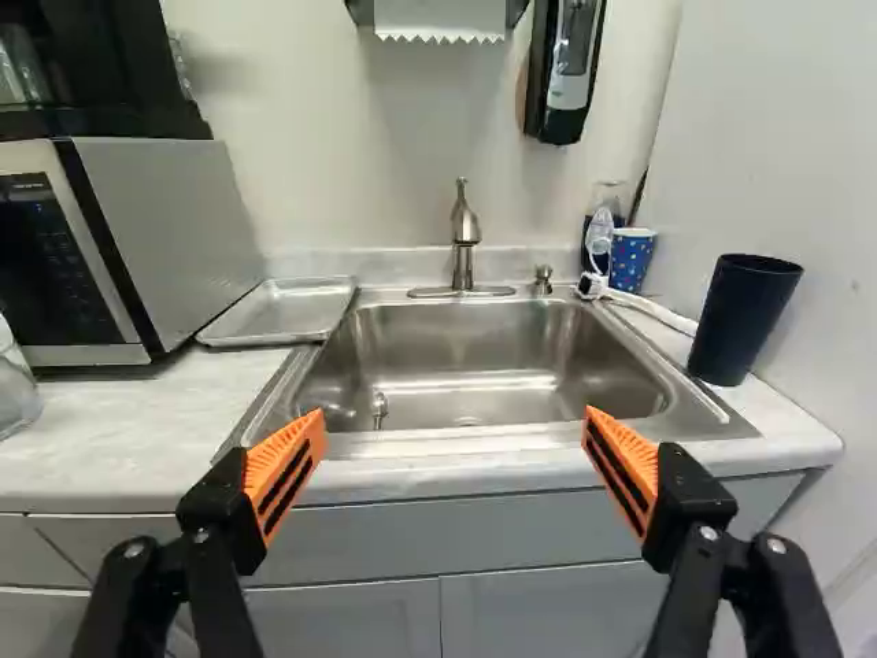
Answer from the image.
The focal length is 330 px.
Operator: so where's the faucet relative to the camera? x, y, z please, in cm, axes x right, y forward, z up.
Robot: 3.0, 69.8, 21.6
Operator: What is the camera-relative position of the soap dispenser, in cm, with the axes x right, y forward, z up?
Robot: 21.2, 60.8, 51.1
